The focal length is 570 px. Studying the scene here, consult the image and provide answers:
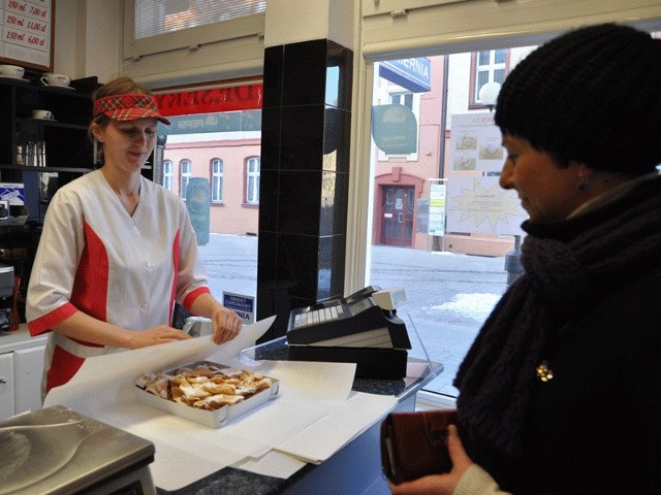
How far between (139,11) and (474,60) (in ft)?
7.30

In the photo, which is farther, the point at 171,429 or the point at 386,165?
the point at 386,165

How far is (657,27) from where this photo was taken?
6.79ft

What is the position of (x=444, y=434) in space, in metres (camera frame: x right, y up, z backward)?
(0.18, -0.29, -0.89)

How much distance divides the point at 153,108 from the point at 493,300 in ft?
5.46

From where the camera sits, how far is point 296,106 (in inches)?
104

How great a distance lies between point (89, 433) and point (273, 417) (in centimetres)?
45

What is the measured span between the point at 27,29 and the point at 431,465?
343 cm

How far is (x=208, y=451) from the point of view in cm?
102

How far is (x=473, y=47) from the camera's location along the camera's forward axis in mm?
2434

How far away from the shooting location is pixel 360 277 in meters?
2.82

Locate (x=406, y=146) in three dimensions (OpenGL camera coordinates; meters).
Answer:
(0.36, 0.48, -2.71)

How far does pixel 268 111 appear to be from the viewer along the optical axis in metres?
2.75

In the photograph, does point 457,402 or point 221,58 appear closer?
point 457,402

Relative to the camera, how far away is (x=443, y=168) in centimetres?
261

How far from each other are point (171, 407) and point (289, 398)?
0.87 feet

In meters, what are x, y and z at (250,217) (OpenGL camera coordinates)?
(-0.47, 0.18, -3.31)

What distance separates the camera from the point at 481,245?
100 inches

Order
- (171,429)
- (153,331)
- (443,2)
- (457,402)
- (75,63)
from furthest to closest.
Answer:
(75,63) → (443,2) → (153,331) → (171,429) → (457,402)

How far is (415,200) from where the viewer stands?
2729 mm

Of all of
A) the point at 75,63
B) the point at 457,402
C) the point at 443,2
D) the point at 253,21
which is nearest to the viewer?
the point at 457,402

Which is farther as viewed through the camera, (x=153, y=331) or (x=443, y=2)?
(x=443, y=2)

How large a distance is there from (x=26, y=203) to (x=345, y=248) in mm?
1994
